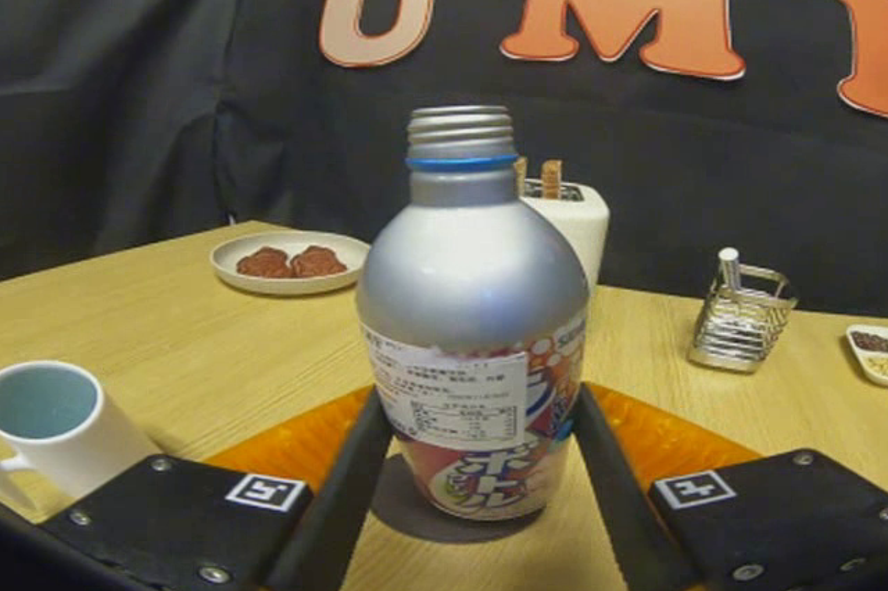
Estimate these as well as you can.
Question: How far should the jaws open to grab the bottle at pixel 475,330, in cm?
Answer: 5.9 centimetres

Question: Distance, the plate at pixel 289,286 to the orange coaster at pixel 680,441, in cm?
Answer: 46.9 centimetres

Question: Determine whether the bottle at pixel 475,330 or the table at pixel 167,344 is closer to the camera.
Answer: the bottle

